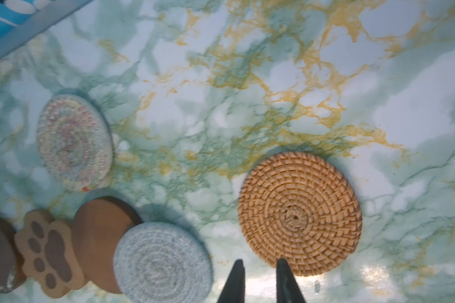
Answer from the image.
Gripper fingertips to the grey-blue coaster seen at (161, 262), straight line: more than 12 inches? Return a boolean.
false
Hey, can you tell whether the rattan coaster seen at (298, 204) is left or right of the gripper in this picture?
right
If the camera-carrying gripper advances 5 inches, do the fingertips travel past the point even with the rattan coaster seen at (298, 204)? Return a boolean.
true
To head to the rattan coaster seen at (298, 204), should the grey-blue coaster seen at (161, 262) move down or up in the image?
up
